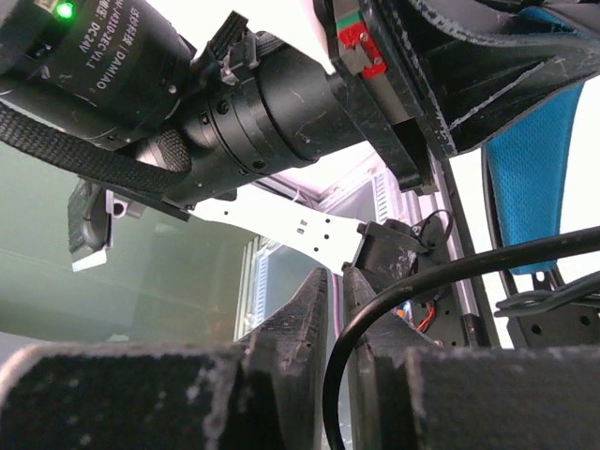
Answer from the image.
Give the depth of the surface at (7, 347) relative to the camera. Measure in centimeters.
Approx. 165.5 centimeters.
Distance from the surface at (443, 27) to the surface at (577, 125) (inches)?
Approx. 17.2 inches.
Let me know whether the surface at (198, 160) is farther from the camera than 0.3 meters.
No.
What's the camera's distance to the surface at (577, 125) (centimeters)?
Approx. 44.5 centimeters.
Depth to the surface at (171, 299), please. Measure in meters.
Approx. 1.696 meters.
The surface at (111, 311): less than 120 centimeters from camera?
No.
